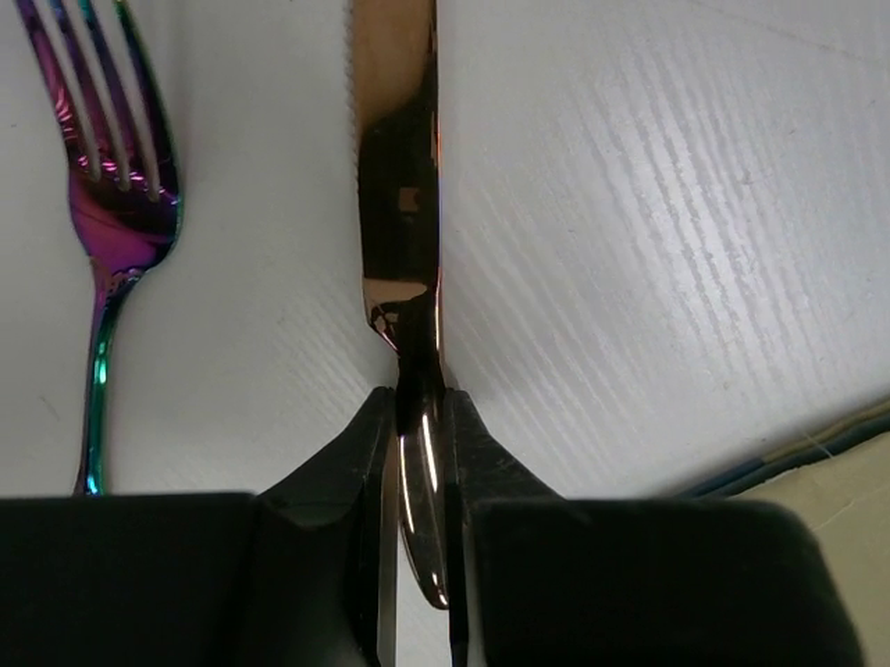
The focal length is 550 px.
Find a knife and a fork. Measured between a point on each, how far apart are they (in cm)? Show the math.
Knife: at (394, 34), depth ≈ 11.3 cm
Fork: at (125, 200), depth ≈ 12.6 cm
Difference in the image plane ≈ 7.1 cm
Depth difference = 12.6 - 11.3 = 1.3 cm
Straight-line distance = √(difference in the image plane² + depth difference²) = √(7.1² + 1.3²) = 7.2 cm
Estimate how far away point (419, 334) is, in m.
0.139
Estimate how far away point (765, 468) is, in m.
0.155
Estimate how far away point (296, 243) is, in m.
0.133
